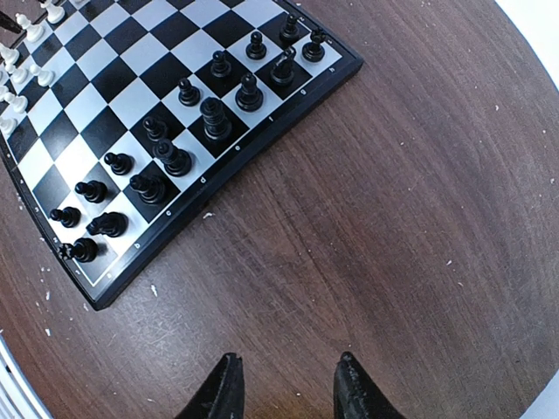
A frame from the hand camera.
Distance between pixel <412, 178> and pixel <106, 257> please
Answer in centimeters. Just the number.
24

Does the gap between the lens and pixel <256, 176> exceed 11 cm?
Yep

In terms of distance to the camera, which is greater: pixel <223, 278> or pixel <473, 24>?
pixel <473, 24>

Which lies at a shorter distance from the camera: pixel <412, 178> or pixel <106, 257>?
pixel <106, 257>

distance camera pixel <278, 310>
Answer in centimeters. Just the number.
20

how far away is pixel <247, 310> from the camera in this shot
Answer in centimeters. Just the number.
20

